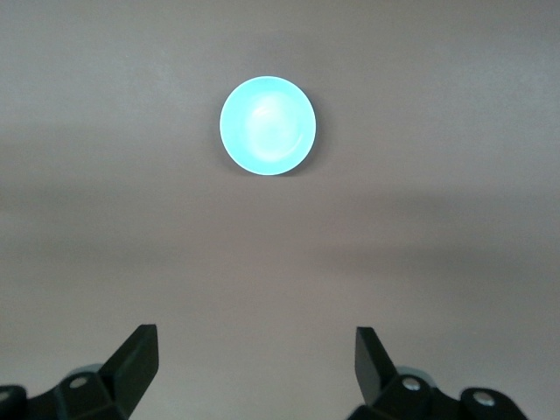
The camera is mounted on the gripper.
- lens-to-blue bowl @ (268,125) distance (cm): 45.8
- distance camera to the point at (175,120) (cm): 46.9
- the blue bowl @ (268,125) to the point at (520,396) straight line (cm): 57.9
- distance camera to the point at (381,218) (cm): 48.2
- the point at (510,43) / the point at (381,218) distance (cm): 26.9
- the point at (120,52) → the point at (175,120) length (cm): 11.3
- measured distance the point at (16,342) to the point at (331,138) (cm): 62.6
